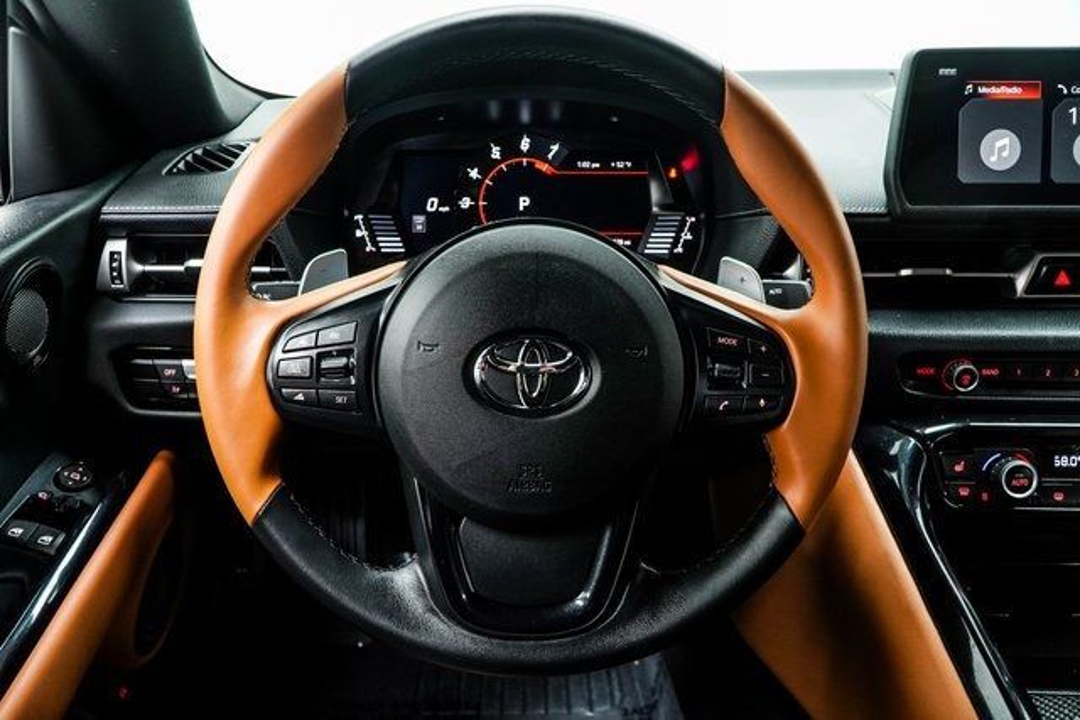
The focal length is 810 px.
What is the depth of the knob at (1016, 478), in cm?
54.8
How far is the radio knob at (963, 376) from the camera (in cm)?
56.6
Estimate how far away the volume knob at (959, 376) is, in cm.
56.6
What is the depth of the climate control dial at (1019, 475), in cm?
54.8
